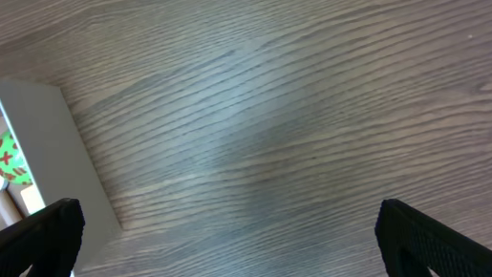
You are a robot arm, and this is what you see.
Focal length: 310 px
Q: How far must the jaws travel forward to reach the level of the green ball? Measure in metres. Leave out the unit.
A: 0.173
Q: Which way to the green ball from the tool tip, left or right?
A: left
